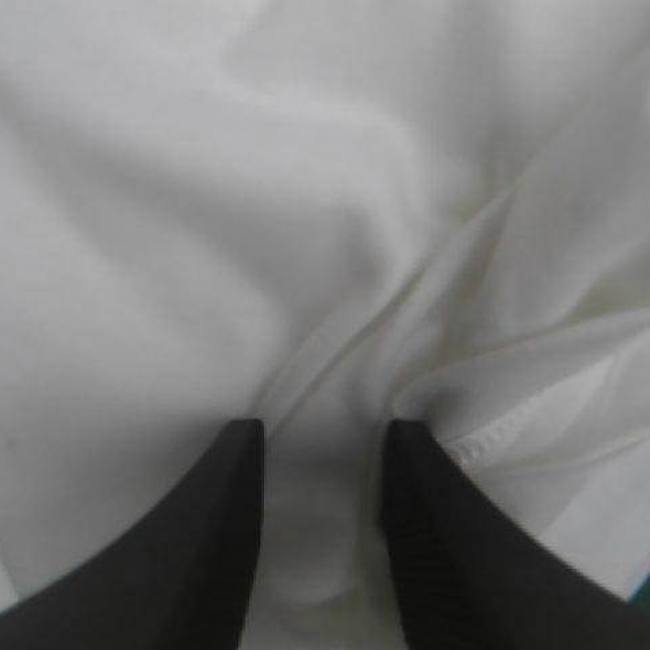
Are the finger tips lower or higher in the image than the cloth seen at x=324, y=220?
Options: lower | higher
lower
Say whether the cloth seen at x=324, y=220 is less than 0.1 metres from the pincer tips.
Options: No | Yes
Yes
